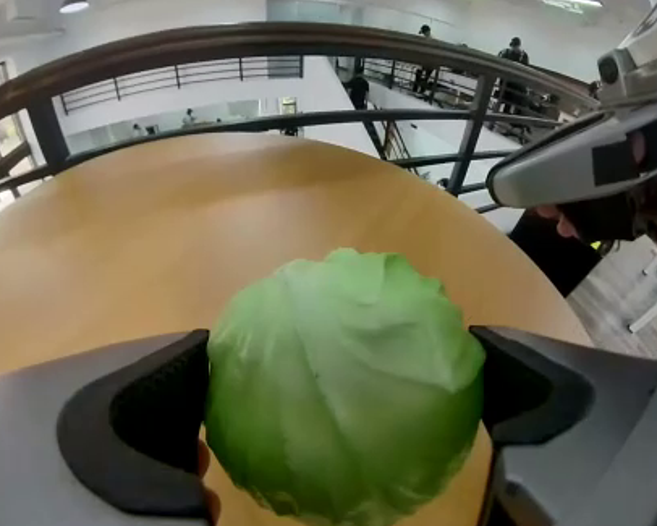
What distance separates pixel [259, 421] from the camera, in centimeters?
About 7.5 cm.
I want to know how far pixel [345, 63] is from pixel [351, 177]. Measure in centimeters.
About 660.2 cm.
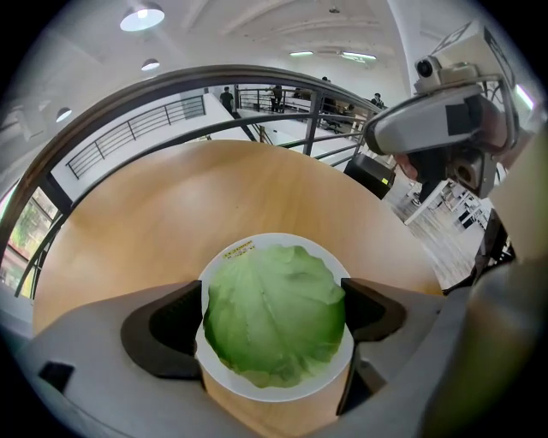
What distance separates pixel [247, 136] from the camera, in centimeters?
About 348.6 cm.
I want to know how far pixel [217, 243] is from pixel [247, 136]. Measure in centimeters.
About 423.2 cm.
